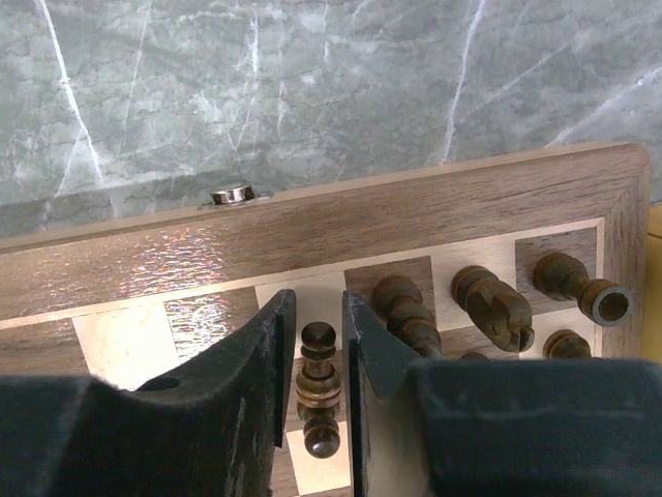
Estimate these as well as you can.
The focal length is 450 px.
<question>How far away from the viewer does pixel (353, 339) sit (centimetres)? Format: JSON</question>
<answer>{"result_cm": 10.2}</answer>
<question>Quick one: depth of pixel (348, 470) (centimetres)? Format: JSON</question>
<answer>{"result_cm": 17.6}</answer>
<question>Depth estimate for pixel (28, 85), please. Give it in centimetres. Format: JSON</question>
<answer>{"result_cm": 15.1}</answer>
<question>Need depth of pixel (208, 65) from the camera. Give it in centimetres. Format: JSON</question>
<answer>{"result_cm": 15.5}</answer>
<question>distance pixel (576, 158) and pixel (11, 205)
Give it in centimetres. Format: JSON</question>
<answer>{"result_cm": 20.0}</answer>
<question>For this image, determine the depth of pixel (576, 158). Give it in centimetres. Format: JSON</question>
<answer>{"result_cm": 15.2}</answer>
